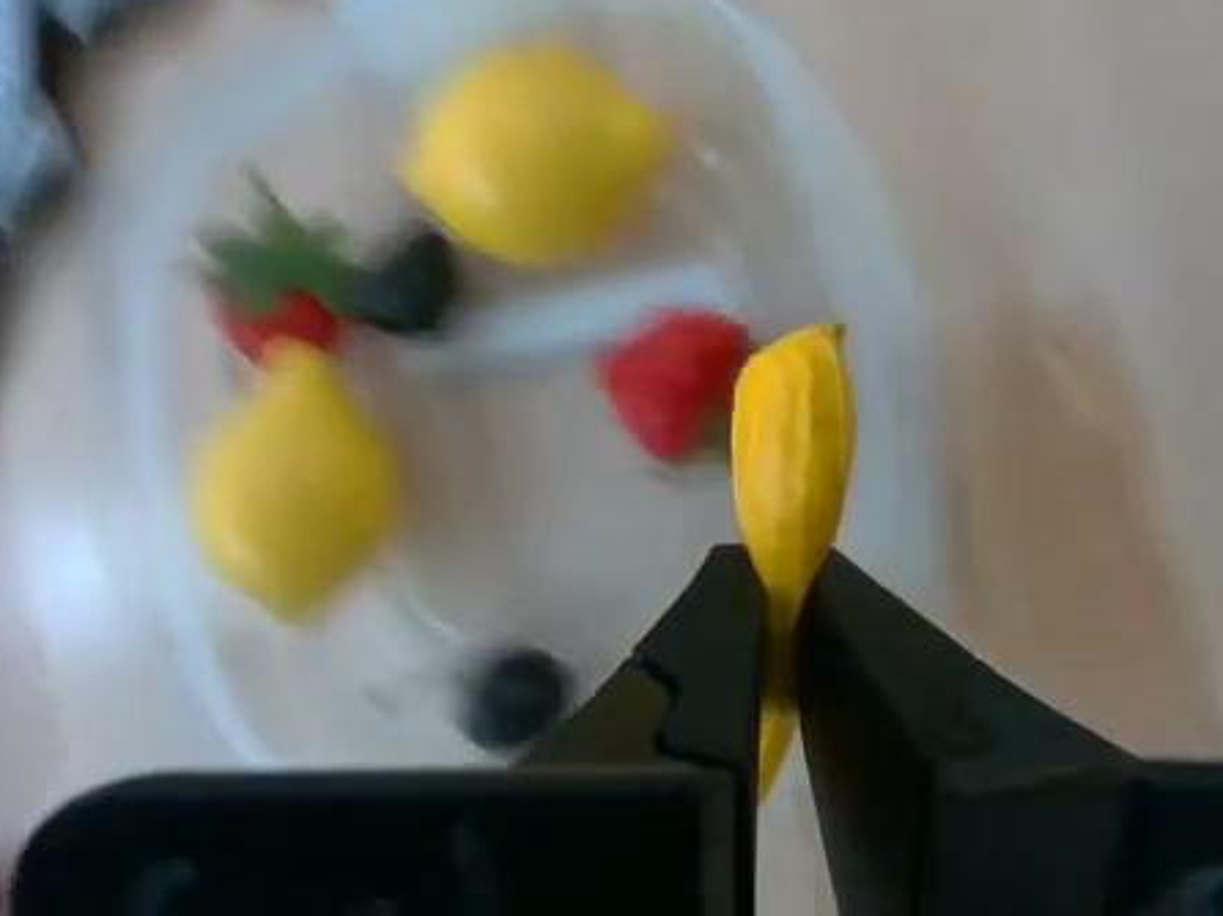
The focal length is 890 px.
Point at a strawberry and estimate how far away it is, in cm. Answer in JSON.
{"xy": [667, 368], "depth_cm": 19.7}
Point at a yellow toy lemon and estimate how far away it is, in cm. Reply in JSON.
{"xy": [533, 157], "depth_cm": 19.9}
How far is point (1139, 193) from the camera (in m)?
0.211
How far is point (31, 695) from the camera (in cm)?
30.2
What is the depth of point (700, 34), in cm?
24.5
